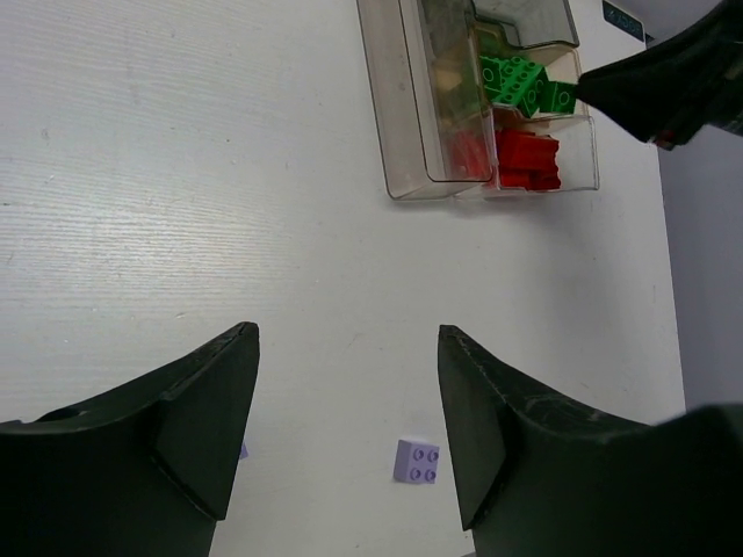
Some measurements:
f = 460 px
- In an image editor, if I drag the gripper horizontally until it overlaps the lilac lego seen at (416,463), which direction, left or right, do I drag?
- Right.
- If the image were flipped top to bottom before planning, on which side, right or left, would the green lego seen at (558,99) appear?
- Right.
- In pixel coordinates where y counts downward from the top row, which of the green lego seen at (558,99) or the lilac lego seen at (416,463) has the larger y value?
- The lilac lego.
- If the gripper must avoid moving toward the lilac lego seen at (416,463), should it shift left or right in the camera image?
- Left.
- If this photo were printed on thin paper and viewed from the back against a light, which side would the green lego seen at (558,99) be on, left or right?
- Left.
